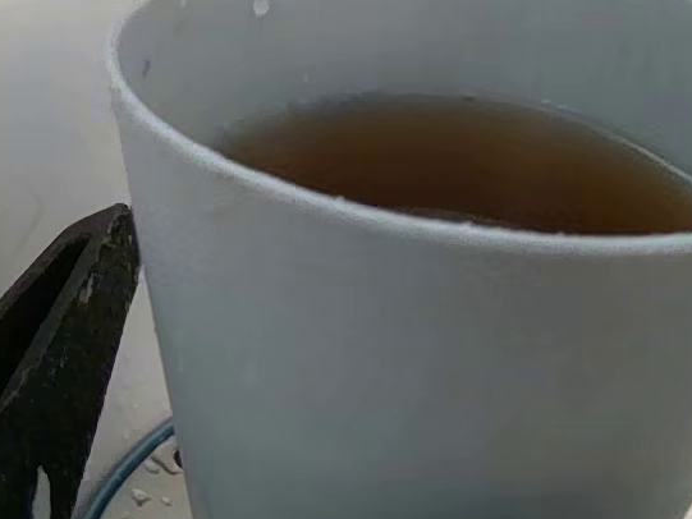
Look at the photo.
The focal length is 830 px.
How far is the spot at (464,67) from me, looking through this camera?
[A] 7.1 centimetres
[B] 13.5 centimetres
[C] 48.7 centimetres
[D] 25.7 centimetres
B
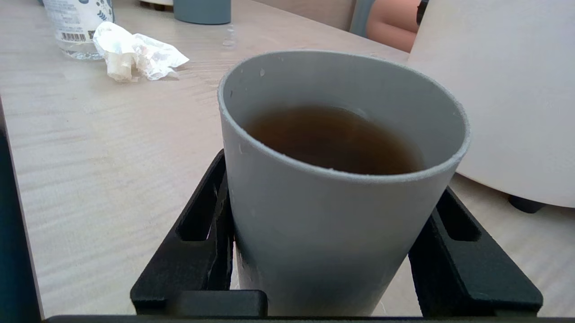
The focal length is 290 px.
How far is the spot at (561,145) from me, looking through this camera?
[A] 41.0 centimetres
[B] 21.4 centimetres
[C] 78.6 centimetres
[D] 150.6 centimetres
B
